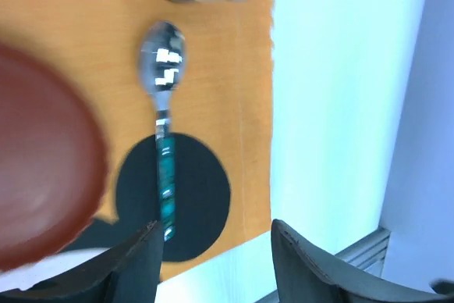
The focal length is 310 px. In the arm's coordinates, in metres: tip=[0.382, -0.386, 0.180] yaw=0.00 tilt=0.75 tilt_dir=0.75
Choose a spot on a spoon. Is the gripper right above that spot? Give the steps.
Spoon: at (161, 62)
Where the gripper would land: (117, 153)
Offset right in the picture ~ 0.040 m
Offset up in the picture ~ 0.075 m
Picture right, in the arm's axes = (cos(yaw), sin(yaw)) = (cos(0.00), sin(0.00)) = (1.000, 0.000)
Picture up, in the arm's axes = (-sin(yaw), cos(yaw)) = (0.000, 1.000)
Move = offset right * picture right + offset up * picture up = 0.040 * (1.000, 0.000) + 0.075 * (0.000, 1.000) = (0.040, 0.075) m
Goal = tip + move = (0.382, -0.386) + (0.040, 0.075) = (0.422, -0.311) m
Length of the move = sqrt(0.040**2 + 0.075**2) = 0.085 m
Lined up (within 0.02 m)? 0.085 >= 0.02, so no
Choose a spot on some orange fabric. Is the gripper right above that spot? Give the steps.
Orange fabric: at (89, 39)
Where the gripper would land: (117, 153)
Offset right in the picture ~ -0.011 m
Offset up in the picture ~ 0.092 m
Picture right, in the arm's axes = (cos(yaw), sin(yaw)) = (cos(0.00), sin(0.00)) = (1.000, 0.000)
Picture up, in the arm's axes = (-sin(yaw), cos(yaw)) = (0.000, 1.000)
Move = offset right * picture right + offset up * picture up = -0.011 * (1.000, 0.000) + 0.092 * (0.000, 1.000) = (-0.011, 0.092) m
Goal = tip + move = (0.382, -0.386) + (-0.011, 0.092) = (0.371, -0.294) m
Length of the move = sqrt((-0.011)**2 + 0.092**2) = 0.093 m
Lined up (within 0.02 m)? 0.093 >= 0.02, so no
